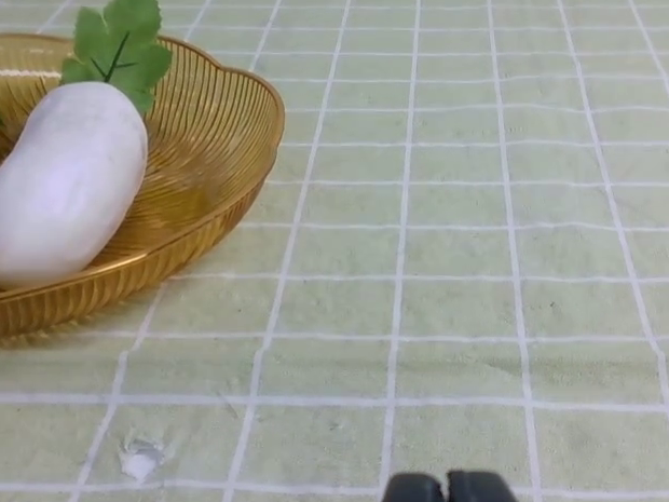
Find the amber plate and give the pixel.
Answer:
(220, 135)

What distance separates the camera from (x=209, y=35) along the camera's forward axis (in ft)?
2.084

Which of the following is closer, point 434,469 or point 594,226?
point 434,469

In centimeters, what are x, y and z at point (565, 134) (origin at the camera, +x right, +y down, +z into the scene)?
(11.9, -6.0, 50.0)

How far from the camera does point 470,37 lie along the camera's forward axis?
615mm

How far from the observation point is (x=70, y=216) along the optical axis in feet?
1.223

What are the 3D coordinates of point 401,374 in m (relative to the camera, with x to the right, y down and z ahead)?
(0.024, 0.044, 0.349)

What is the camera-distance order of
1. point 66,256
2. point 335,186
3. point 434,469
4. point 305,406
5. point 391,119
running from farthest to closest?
1. point 391,119
2. point 335,186
3. point 66,256
4. point 305,406
5. point 434,469

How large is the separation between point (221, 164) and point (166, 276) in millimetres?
96

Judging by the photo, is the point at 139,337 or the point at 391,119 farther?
the point at 391,119

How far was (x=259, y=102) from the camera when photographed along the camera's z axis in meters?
0.469

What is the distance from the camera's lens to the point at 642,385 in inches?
13.18

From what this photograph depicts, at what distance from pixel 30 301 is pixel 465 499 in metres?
0.267

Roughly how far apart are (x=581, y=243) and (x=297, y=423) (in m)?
0.158

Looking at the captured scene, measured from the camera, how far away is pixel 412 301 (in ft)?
1.267

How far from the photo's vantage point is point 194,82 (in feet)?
1.635

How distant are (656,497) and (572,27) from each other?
0.399 metres

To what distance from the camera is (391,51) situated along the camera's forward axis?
604mm
